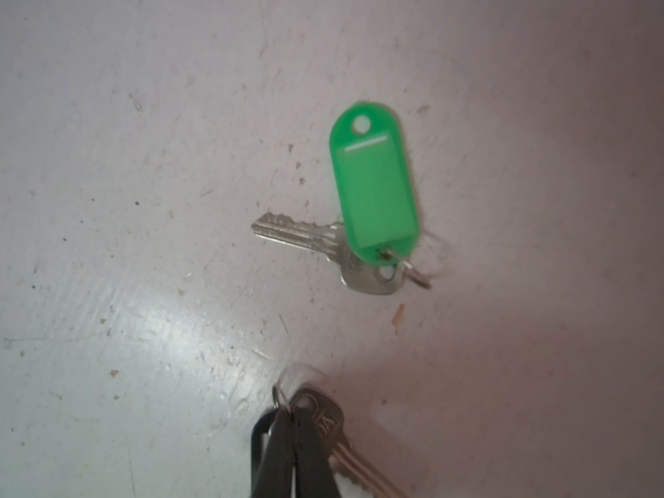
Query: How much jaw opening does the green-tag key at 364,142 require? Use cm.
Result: Around 2.3 cm
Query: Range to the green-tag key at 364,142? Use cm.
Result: Around 9.6 cm
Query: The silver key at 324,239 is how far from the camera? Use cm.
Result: Around 10.4 cm
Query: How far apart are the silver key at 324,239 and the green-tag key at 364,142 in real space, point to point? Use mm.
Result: Around 33 mm
